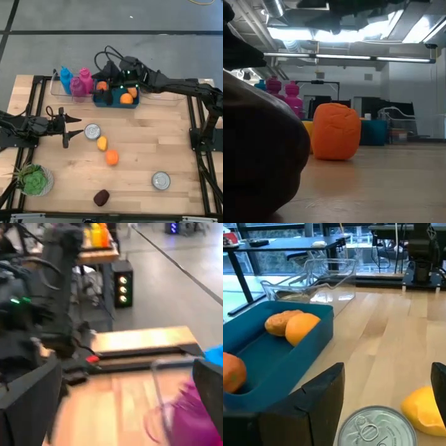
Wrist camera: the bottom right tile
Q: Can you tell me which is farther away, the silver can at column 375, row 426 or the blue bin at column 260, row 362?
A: the blue bin
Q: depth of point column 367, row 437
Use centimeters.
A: ~21.6 centimeters
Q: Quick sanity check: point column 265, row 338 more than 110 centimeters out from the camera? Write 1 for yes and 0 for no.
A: 0
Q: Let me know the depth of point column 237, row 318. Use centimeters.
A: ~45.5 centimeters
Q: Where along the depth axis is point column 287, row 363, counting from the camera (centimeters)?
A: ~31.6 centimeters
